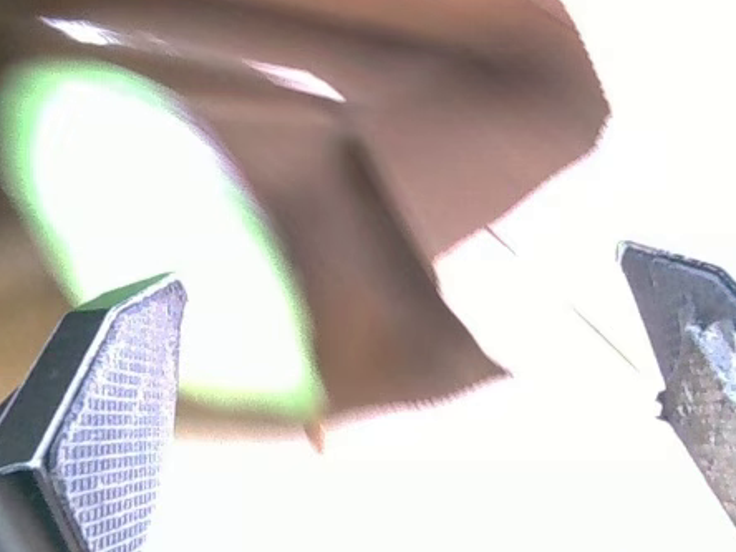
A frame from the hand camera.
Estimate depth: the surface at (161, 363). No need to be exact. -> approximately 9 cm
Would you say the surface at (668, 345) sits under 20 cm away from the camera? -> yes
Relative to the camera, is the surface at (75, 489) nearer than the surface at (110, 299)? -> yes
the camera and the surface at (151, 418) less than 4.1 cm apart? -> no
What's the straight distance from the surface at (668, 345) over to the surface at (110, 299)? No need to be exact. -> approximately 8 cm
